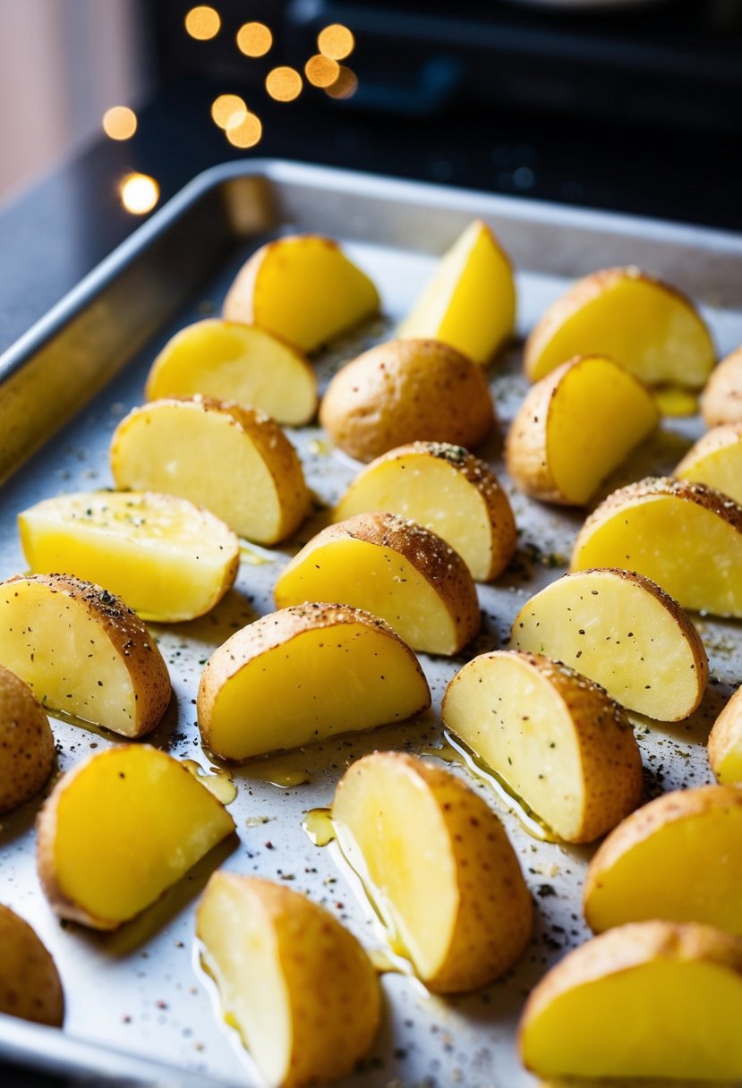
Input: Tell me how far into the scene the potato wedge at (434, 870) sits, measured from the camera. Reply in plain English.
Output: About 0.450 m from the camera.
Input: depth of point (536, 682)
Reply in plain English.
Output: The camera is 0.483 m from point (536, 682).
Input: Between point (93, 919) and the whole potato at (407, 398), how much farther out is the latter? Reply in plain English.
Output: 0.146 m more distance.
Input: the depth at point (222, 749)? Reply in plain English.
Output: 0.503 m or so.
